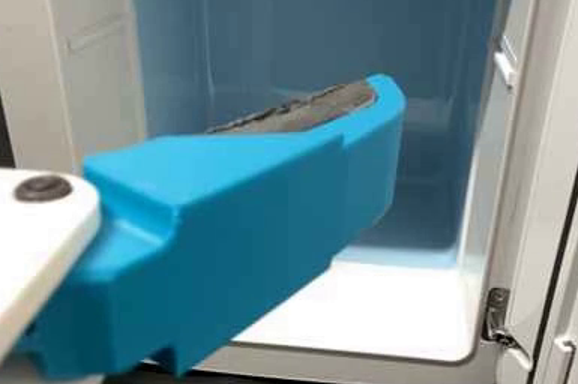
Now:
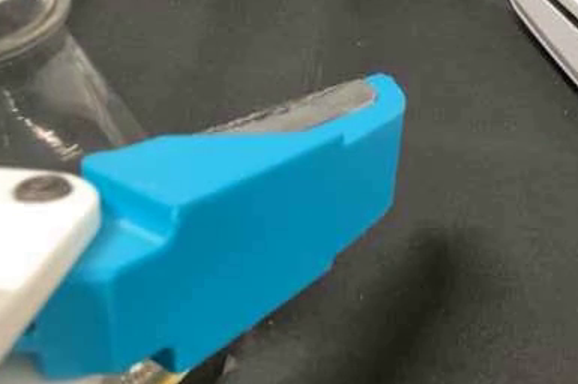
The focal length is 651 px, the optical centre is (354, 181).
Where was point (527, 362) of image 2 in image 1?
out of view
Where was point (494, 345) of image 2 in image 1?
out of view
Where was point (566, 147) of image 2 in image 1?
out of view
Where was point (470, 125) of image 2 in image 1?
out of view
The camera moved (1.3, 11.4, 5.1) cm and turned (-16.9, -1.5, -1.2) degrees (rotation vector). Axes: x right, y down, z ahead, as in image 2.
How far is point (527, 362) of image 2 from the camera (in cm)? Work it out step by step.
In image 1: out of view, so can't triangulate
Depth ≈ 19.0 cm
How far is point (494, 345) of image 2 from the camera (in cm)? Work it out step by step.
In image 1: out of view, so can't triangulate
Depth ≈ 19.3 cm
